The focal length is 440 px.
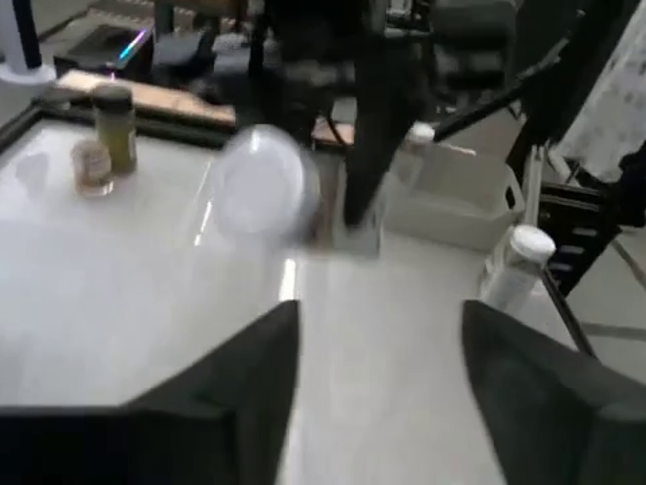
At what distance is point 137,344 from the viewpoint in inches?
15.58

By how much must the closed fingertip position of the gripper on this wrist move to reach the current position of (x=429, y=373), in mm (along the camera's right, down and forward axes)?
(91, 111, 320)

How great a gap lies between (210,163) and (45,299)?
29.8 centimetres

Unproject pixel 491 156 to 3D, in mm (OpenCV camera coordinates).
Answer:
(258, -130, 652)

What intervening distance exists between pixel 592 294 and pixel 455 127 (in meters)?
1.795

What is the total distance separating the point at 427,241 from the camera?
0.597m

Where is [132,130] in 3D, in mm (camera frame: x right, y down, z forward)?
(-236, -140, 554)

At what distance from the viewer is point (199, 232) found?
52.5cm

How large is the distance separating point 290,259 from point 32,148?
374 millimetres

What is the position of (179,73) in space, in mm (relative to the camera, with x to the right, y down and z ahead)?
(-75, -88, 232)

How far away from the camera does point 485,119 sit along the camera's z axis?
67.8 centimetres

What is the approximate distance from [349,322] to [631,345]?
188.0cm

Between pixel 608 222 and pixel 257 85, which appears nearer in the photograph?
pixel 257 85

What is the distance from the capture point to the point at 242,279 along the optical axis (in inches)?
18.92

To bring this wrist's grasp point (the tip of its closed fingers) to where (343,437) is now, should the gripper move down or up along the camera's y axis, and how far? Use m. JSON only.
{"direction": "down", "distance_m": 0.143}

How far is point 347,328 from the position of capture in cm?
45.5

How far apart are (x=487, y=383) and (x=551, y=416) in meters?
0.021

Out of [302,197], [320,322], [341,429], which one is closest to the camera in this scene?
[302,197]

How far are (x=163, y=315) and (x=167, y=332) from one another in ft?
0.064

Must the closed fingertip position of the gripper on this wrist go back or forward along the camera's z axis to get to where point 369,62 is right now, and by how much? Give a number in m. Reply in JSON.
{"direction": "forward", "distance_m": 0.085}

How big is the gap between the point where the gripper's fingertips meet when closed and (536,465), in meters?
0.046

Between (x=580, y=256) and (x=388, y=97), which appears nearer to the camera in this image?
(x=388, y=97)

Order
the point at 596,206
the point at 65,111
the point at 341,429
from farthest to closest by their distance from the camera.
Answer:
1. the point at 596,206
2. the point at 65,111
3. the point at 341,429

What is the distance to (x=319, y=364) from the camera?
16.33 inches

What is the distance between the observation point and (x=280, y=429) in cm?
8.5

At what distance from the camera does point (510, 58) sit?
0.618 ft

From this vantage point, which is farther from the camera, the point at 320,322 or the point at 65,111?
the point at 65,111
